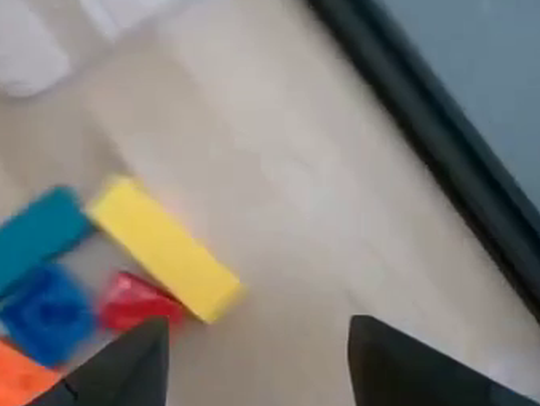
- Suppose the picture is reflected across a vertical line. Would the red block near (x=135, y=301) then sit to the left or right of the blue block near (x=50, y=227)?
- Left
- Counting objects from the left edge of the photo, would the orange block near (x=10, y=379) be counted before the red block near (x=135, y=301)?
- Yes
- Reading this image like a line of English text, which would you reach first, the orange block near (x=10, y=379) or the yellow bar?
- The orange block
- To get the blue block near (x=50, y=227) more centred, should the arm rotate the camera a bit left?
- Yes
